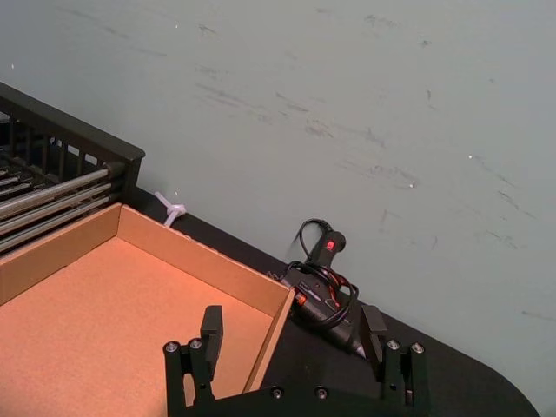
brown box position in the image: (130, 234)
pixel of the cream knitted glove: not in view
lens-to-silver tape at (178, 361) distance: silver tape not found
